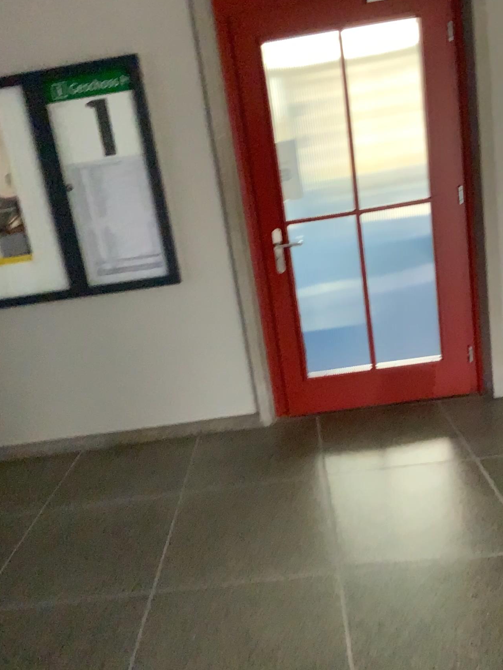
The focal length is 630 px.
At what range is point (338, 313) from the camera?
3.42m

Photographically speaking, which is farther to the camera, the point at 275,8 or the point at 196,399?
the point at 196,399

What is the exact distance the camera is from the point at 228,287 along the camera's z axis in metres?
3.38

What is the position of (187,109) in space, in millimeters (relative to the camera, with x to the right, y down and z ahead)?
(-318, -1118, 3123)

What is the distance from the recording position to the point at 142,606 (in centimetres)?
220

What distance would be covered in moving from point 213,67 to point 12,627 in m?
2.57

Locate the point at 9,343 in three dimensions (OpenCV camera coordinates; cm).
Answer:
(-134, 5, 352)

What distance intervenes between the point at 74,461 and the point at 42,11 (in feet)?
7.50

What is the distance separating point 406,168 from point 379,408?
4.28 feet

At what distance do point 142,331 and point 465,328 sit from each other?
176 cm

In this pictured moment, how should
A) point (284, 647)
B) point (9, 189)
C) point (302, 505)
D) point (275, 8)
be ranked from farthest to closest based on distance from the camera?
point (9, 189), point (275, 8), point (302, 505), point (284, 647)

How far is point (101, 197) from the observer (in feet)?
10.7

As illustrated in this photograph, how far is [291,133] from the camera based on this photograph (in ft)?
10.5

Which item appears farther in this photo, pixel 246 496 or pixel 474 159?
pixel 474 159

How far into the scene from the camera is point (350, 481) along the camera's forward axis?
281 centimetres

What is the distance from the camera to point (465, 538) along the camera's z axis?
2.28m

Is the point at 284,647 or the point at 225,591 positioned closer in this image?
the point at 284,647

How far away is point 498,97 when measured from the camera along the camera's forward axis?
305 centimetres

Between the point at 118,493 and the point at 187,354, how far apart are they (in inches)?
33.1

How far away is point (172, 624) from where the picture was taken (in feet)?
6.87

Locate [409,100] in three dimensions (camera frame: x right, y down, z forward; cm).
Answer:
(79, -117, 314)

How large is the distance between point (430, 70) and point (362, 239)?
2.89 feet

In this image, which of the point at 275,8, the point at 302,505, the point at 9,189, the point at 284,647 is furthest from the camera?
the point at 9,189
